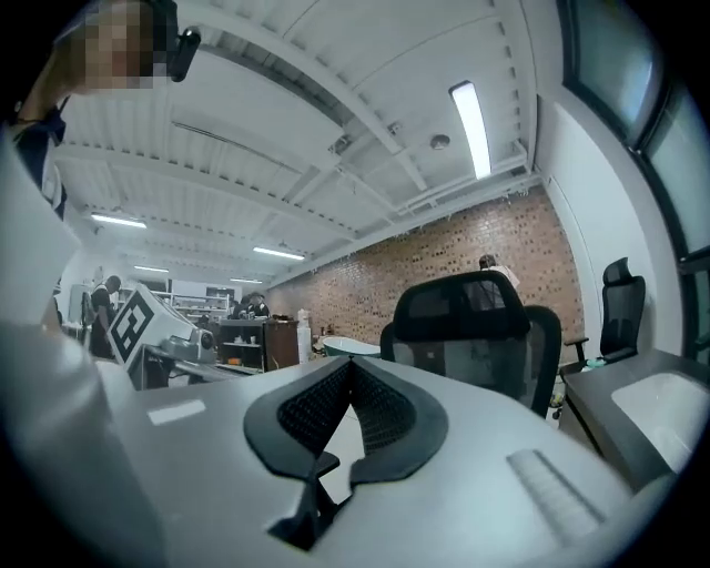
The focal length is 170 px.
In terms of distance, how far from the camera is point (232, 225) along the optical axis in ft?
9.437

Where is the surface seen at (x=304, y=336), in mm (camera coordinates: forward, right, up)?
(4038, -1245, -1470)

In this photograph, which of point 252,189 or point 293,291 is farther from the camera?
point 293,291

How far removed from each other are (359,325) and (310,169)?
9.352 feet

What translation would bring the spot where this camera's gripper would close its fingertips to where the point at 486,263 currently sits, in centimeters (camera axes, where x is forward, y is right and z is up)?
(118.8, 122.5, 19.5)

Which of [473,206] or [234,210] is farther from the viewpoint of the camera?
[234,210]

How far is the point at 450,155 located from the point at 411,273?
1838mm

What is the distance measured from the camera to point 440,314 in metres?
0.422

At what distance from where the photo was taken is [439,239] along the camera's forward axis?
7.940 feet

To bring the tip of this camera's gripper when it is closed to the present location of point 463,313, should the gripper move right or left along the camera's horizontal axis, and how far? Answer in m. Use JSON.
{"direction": "right", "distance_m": 0.290}

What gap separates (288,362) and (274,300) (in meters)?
5.067

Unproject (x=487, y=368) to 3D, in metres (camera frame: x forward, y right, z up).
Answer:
(0.317, 0.330, -0.221)

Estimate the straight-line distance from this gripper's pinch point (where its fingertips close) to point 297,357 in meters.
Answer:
2.262

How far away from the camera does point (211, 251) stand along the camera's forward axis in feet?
12.614

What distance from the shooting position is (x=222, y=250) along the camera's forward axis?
390.2 cm

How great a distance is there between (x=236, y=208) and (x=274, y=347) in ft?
7.795

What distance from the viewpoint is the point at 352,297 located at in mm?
3558

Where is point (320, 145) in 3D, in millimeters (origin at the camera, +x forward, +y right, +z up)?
(1299, -310, 1238)

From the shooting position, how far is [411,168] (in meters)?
1.771

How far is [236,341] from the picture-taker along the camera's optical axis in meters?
1.911

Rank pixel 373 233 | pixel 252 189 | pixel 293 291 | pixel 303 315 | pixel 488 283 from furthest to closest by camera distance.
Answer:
pixel 293 291 > pixel 303 315 > pixel 373 233 > pixel 252 189 > pixel 488 283

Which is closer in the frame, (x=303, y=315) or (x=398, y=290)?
(x=398, y=290)

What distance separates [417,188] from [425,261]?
1155mm

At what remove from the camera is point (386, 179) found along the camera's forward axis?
213.0 centimetres

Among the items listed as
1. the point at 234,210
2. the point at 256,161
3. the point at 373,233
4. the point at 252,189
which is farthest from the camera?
the point at 373,233

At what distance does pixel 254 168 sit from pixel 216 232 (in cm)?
217.5

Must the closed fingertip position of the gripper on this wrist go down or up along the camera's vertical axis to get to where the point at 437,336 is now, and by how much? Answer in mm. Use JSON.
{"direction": "down", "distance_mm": 109}
